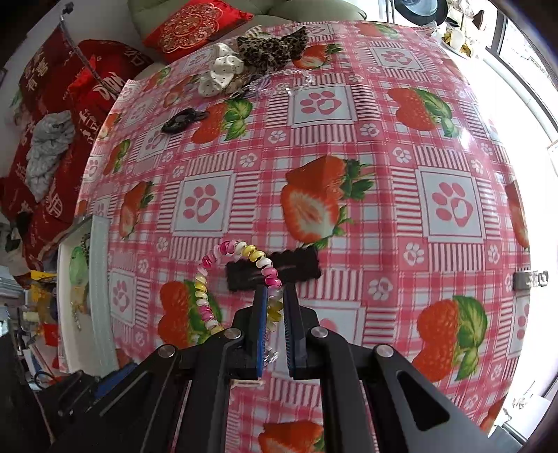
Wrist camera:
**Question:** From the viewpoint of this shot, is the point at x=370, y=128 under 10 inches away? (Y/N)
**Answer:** Y

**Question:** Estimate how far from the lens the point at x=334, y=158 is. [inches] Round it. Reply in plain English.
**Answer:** 7 inches from the camera.

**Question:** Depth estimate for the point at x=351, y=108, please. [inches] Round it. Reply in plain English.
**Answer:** The point at x=351, y=108 sits about 8 inches away.

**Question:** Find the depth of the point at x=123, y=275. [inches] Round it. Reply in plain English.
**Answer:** It's about 9 inches away.

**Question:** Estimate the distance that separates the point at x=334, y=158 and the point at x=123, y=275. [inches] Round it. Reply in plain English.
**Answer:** My estimate is 12 inches.

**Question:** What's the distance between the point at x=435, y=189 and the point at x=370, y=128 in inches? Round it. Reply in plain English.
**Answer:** Approximately 3 inches.

